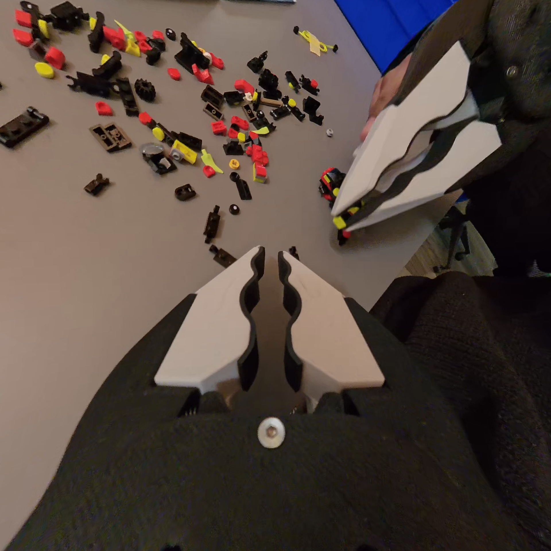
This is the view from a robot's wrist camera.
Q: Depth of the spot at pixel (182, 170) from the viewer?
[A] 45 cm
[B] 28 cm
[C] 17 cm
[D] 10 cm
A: C
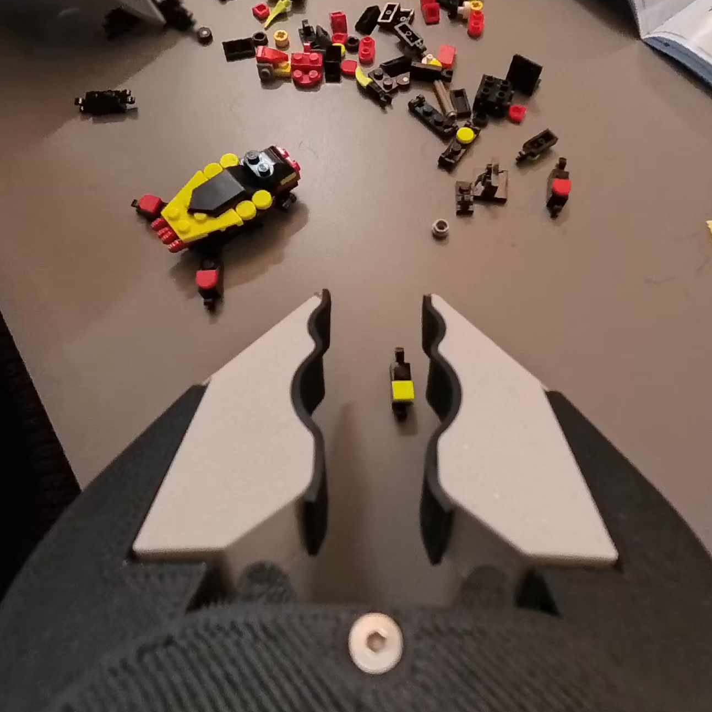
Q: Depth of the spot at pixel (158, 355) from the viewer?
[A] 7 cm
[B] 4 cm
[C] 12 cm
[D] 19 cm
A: D
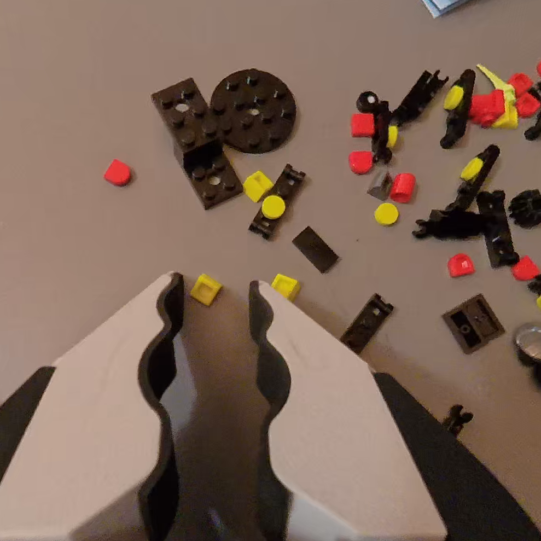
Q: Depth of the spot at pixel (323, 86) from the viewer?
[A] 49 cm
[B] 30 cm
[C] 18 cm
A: C
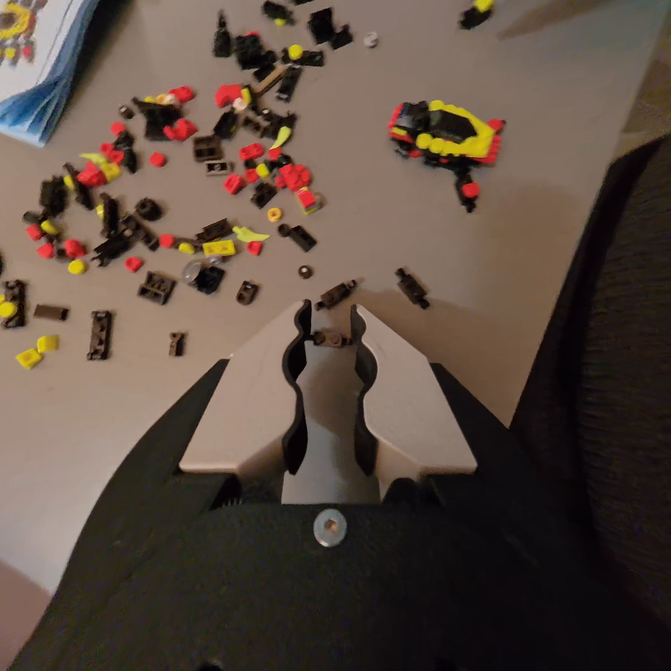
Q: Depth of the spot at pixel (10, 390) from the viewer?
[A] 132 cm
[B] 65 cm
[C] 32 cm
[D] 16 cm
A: D
